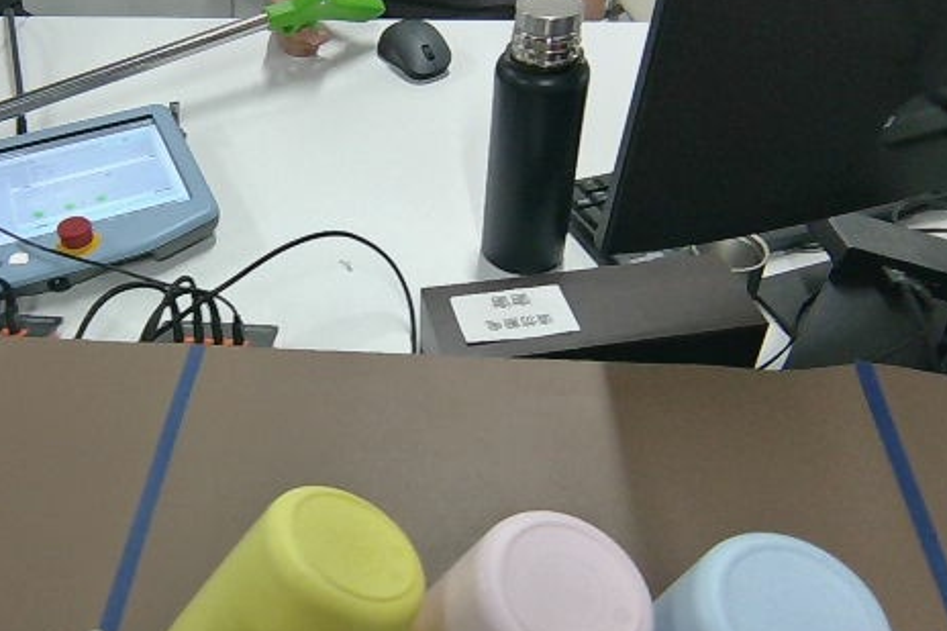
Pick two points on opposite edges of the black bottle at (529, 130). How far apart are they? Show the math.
True size ~ 6.7 cm
Edge pixels: (492, 125), (578, 138)
Apparent size = sqrt((578 - 492)**2 + (138 - 125)**2) = 87 px
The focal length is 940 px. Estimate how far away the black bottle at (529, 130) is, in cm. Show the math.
Depth = focal length * true size / apparent size = 940 * 6.7 / 87 = 72.4 cm
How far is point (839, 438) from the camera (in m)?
0.52
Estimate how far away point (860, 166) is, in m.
0.60
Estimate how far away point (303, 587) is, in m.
0.28
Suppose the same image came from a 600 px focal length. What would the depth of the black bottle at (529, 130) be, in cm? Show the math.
Depth = focal length * true size / apparent size = 600 * 6.7 / 87 = 46.2 cm
